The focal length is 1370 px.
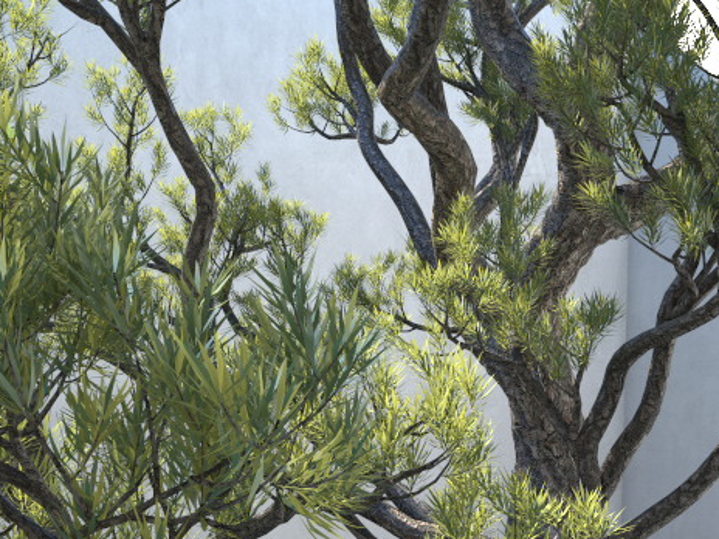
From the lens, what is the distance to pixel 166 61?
5.03 meters

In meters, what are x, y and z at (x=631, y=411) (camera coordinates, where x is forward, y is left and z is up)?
(6.30, -1.25, -0.65)

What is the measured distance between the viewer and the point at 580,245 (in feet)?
6.80

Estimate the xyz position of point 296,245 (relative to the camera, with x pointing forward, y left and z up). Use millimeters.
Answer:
(2640, 120, 45)

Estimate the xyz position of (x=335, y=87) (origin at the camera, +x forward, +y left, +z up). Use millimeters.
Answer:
(2540, 44, 328)

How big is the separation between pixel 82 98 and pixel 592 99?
3.66 m

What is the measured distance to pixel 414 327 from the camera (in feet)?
8.08

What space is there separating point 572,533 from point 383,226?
449 centimetres

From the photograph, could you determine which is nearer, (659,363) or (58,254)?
(58,254)

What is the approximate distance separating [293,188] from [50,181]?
15.7 feet

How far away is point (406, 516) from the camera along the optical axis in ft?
7.77

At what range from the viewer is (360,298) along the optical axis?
8.01ft

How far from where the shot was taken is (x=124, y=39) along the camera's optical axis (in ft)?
4.00

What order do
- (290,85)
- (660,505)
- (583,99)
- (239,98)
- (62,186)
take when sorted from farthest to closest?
(239,98) → (290,85) → (660,505) → (583,99) → (62,186)

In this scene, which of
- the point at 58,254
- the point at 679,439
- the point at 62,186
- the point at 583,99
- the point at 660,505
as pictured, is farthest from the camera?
the point at 679,439

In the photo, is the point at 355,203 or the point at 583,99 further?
the point at 355,203

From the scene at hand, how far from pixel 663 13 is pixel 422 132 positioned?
1.27 feet

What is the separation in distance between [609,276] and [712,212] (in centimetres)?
487

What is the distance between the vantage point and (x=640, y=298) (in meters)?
6.29

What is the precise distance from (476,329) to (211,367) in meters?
1.23

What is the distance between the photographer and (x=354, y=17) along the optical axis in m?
1.71

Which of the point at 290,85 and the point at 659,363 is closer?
the point at 659,363

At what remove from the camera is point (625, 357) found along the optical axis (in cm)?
159
